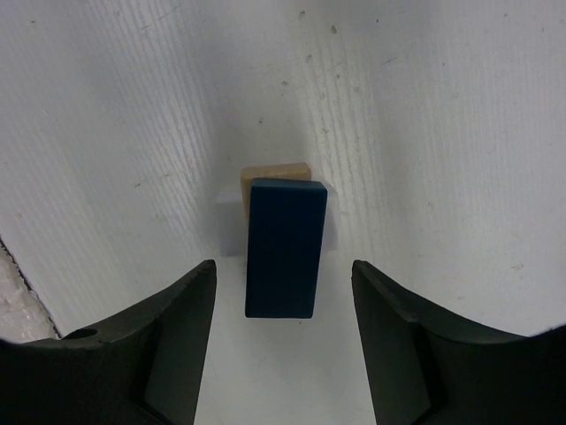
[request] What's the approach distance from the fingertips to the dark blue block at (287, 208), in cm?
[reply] around 0.6 centimetres
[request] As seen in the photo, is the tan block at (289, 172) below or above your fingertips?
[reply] above
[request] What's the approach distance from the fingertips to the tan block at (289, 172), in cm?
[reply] around 4.3 centimetres
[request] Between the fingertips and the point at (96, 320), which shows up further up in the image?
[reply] the fingertips
